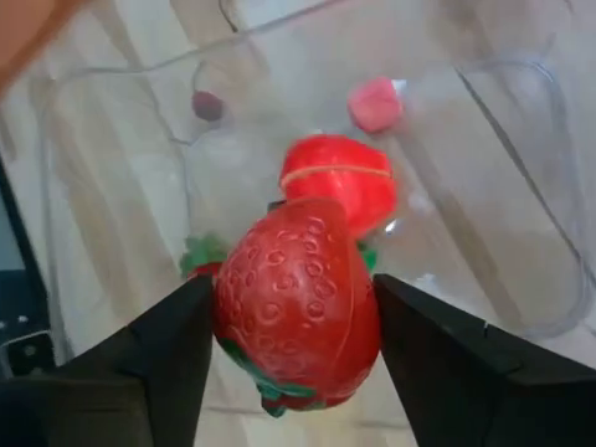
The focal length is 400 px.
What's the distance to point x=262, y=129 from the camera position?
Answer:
27 cm.
